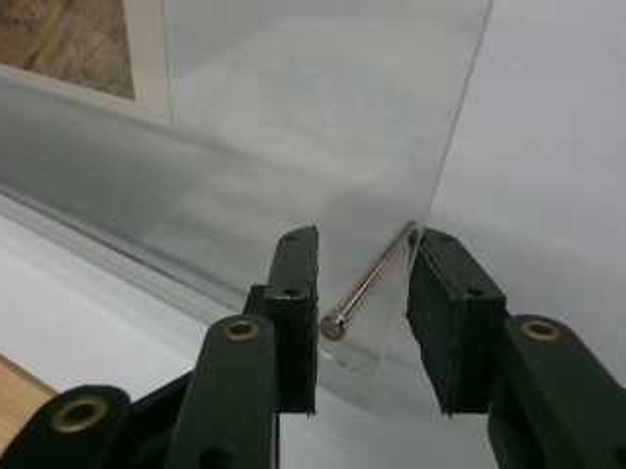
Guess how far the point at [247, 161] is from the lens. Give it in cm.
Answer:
17.8 centimetres.
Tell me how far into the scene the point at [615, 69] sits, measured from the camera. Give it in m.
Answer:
0.204 metres.
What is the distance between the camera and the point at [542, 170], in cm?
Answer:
17.5 centimetres.
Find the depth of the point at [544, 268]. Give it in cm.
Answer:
15.1 centimetres.
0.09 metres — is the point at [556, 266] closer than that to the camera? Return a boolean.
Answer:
False
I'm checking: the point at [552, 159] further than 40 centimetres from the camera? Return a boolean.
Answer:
False
